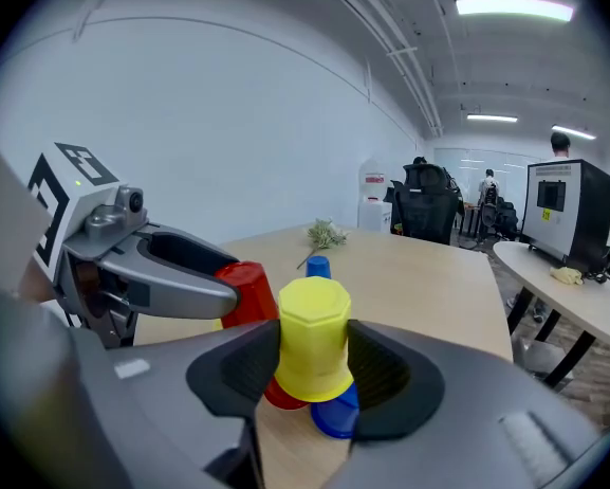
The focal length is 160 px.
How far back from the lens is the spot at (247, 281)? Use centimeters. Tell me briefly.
The range from the camera to the spot at (247, 281) is 12.0 cm.
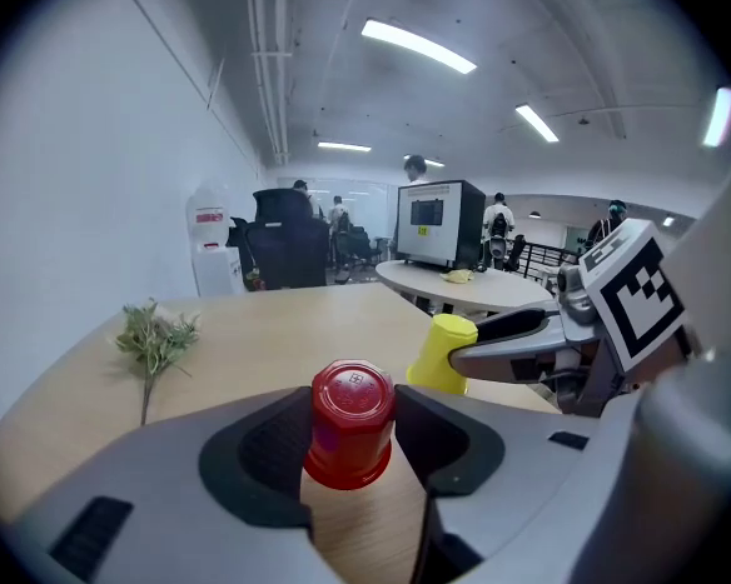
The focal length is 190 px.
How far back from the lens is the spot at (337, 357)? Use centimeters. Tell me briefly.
The range from the camera to the spot at (337, 357) is 31.3 cm.
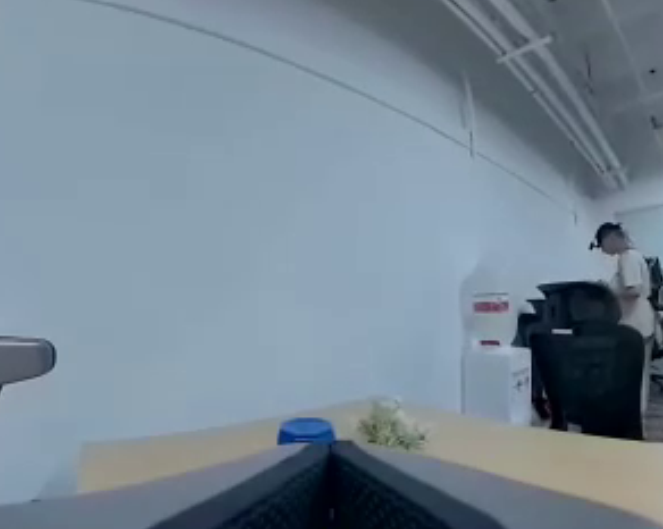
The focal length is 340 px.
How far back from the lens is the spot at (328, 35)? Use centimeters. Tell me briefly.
The range from the camera to the spot at (328, 35) is 153.2 cm.
